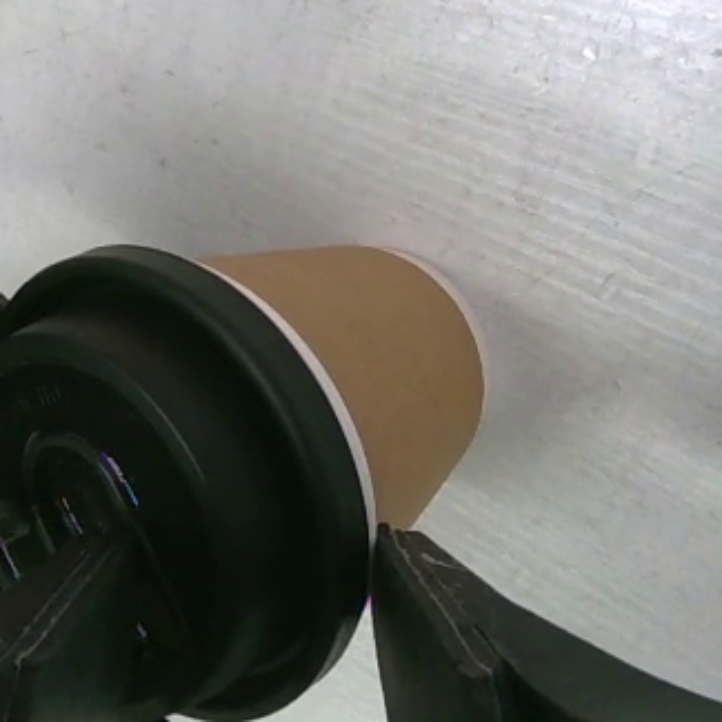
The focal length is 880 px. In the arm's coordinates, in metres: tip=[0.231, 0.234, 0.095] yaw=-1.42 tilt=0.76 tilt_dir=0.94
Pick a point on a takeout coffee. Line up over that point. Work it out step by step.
Takeout coffee: pixel (376, 358)
Spot straight below the gripper: (240, 513)
Offset right in the image ≈ 0.009 m
Offset up in the image ≈ 0.022 m
Image right, in the arm's axes = (cos(yaw), sin(yaw)) = (cos(-1.42), sin(-1.42)) = (0.150, -0.989)
Image up, in the arm's axes = (-sin(yaw), cos(yaw)) = (0.989, 0.150)
Move = offset right × image right + offset up × image up = 0.009 × (0.150, -0.989) + 0.022 × (0.989, 0.150) = (0.023, -0.006) m
Goal = tip + move = (0.231, 0.234) + (0.023, -0.006) = (0.254, 0.228) m
Distance to move = √(0.023² + (-0.006)²) = 0.024 m
Lined up to begin with (within 0.02 m)? 0.024 ≥ 0.02, so no
